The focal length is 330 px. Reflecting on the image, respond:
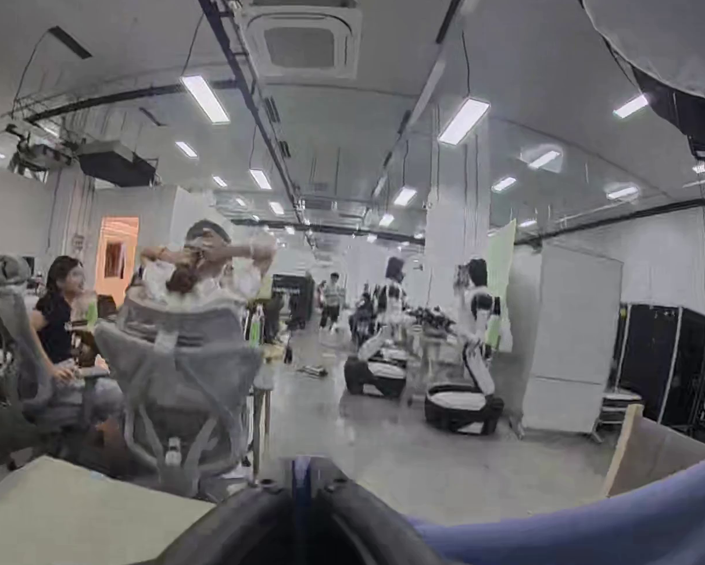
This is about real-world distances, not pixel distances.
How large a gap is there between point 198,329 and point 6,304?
97.7cm

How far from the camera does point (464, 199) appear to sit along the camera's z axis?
19.288 ft

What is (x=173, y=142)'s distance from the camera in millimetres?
6396

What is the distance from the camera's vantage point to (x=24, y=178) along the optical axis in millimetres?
4300

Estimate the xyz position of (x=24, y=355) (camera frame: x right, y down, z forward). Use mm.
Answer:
(-1351, 267, 883)

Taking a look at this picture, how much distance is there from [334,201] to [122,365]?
8002 millimetres

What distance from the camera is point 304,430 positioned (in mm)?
2418

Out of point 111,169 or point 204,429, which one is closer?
point 204,429

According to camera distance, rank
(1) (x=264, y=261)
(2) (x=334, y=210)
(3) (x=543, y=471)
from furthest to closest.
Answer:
(2) (x=334, y=210), (3) (x=543, y=471), (1) (x=264, y=261)

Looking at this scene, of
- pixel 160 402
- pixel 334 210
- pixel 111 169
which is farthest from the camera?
pixel 334 210

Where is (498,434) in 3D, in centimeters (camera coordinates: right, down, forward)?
(143.8, 137.1, 275.2)

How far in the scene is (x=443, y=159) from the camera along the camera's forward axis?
5.958 m

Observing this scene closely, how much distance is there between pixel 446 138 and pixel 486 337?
2.896m

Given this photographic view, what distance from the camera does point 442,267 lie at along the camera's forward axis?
230.09 inches

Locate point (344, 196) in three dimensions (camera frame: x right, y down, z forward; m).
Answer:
(-0.171, -2.249, 8.523)

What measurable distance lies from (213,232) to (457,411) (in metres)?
2.418

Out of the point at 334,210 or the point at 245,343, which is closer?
the point at 245,343

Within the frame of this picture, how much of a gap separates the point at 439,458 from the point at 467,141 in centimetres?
564.5

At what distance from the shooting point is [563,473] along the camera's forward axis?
198.1 cm

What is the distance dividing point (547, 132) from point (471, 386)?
606.9 centimetres

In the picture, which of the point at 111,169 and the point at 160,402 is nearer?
the point at 160,402

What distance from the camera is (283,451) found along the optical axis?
201.9cm

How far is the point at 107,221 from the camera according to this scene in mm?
5757
